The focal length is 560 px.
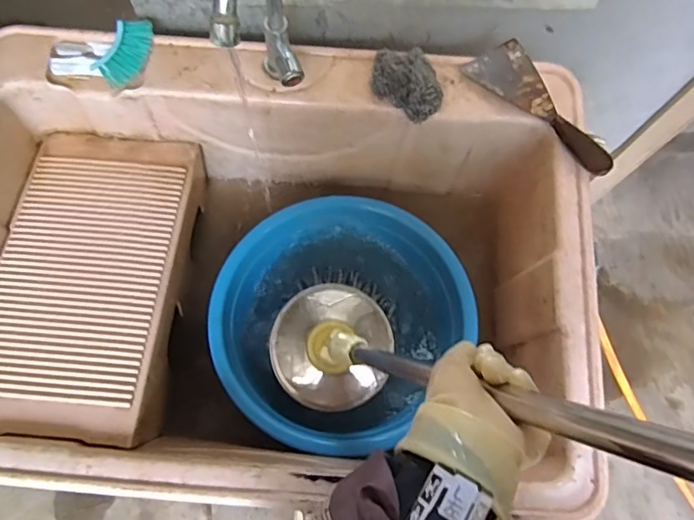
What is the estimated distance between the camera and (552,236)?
70.6 cm

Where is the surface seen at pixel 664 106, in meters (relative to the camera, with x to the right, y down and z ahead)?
(0.536, -0.260, 0.983)

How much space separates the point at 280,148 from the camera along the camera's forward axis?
31.53 inches

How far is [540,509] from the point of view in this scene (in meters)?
0.580

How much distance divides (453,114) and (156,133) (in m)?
0.411

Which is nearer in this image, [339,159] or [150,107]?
[150,107]

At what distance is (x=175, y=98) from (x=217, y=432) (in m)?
0.482

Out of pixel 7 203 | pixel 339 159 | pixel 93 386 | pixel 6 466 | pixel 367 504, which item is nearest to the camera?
pixel 367 504

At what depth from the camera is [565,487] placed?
1.929 ft

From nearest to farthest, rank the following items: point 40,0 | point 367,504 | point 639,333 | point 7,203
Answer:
1. point 367,504
2. point 7,203
3. point 639,333
4. point 40,0

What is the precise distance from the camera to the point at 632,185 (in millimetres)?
1578

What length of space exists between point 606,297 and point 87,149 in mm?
1298

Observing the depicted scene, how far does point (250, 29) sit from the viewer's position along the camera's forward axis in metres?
0.768

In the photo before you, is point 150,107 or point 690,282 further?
point 690,282

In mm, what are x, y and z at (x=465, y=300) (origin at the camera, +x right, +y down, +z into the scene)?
(157, 54, 754)

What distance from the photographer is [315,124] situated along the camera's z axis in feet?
2.464

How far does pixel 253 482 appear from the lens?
22.50 inches

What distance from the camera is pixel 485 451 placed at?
338 millimetres

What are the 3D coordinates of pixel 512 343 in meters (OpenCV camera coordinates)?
(0.223, 0.113, 0.768)

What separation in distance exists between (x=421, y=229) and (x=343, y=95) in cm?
21.1

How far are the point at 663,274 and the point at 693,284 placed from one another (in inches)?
3.03

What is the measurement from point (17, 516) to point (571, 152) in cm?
139.3

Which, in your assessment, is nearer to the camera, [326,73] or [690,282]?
[326,73]
